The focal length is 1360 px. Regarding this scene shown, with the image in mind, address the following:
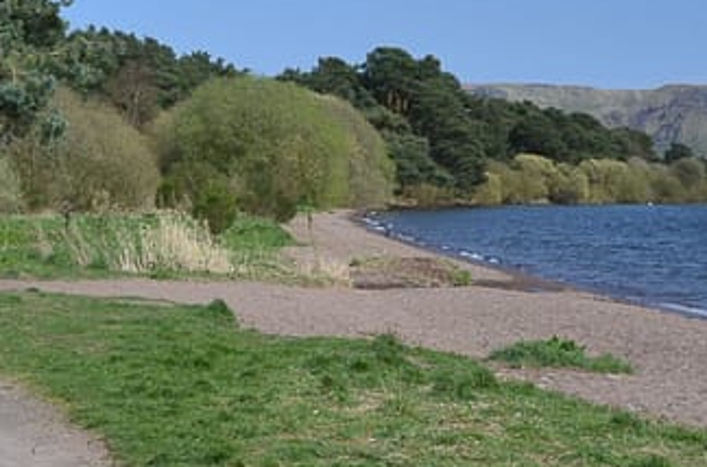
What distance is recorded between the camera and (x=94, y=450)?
10305 mm

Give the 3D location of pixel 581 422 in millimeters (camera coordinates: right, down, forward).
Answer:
(1844, 1531, 11495)

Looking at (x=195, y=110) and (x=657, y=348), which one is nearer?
(x=657, y=348)

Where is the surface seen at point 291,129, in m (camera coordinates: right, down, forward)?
(-2.62, -4.34, 56.87)

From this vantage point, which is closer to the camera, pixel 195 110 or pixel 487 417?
pixel 487 417

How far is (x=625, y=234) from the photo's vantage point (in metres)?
73.9

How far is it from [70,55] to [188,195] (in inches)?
995

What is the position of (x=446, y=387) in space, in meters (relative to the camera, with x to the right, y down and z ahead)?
(0.83, 1.40, 12.71)

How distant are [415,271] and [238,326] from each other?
18119 millimetres

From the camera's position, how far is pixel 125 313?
62.3 feet

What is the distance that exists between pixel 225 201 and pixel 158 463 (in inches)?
1014

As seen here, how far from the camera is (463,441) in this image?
34.0ft

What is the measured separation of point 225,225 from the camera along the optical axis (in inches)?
1410

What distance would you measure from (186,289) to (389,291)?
6.21 m

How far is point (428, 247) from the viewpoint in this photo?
184 feet

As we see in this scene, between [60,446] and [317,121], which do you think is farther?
[317,121]

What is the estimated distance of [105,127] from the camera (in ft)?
169

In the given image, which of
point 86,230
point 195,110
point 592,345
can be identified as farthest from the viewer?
point 195,110

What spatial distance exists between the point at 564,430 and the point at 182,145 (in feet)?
157

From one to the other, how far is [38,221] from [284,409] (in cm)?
2862

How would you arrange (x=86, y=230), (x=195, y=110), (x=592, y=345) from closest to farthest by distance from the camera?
(x=592, y=345)
(x=86, y=230)
(x=195, y=110)

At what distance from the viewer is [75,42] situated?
73.1 ft

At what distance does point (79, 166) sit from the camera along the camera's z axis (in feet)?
164
